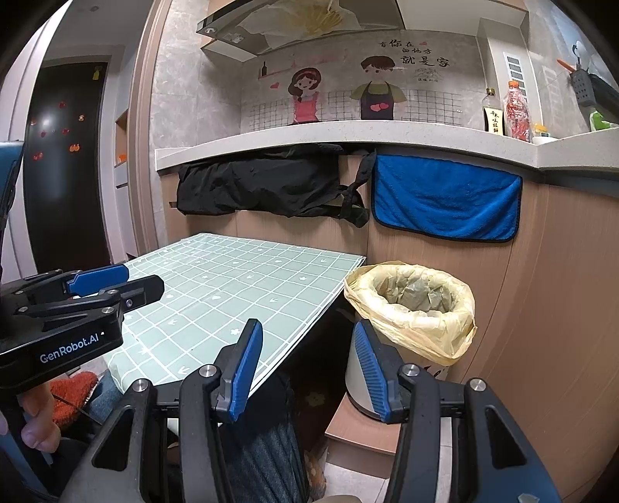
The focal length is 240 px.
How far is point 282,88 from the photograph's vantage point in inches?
42.24

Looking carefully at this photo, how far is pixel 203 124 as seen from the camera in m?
1.038

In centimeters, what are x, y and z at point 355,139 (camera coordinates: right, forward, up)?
(10.6, 48.0, 27.8)

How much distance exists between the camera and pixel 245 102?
1.204m

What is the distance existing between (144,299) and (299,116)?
4.122 feet

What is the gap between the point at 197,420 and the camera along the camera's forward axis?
53 mm

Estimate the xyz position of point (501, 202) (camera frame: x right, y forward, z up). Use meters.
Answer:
(0.417, 0.378, 0.128)

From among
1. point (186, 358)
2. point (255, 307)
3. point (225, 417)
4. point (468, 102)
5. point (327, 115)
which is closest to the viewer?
point (225, 417)

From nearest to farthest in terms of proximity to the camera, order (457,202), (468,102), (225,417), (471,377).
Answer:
(225,417), (457,202), (471,377), (468,102)

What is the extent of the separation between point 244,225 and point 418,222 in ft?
1.717

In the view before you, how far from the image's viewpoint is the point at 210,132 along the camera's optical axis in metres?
1.097

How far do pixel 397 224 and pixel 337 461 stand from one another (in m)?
0.637

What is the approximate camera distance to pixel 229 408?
64 mm

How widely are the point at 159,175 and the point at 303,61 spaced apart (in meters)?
0.966

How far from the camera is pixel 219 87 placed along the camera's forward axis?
1035 millimetres

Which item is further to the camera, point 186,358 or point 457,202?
point 457,202

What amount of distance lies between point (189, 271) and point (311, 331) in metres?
0.344

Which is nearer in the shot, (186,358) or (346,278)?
(186,358)

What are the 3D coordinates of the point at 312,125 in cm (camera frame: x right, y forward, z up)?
(1.1, 51.2, 33.3)

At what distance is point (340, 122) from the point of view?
48.0cm

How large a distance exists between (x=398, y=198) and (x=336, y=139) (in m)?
0.198

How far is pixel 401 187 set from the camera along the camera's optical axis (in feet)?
1.584
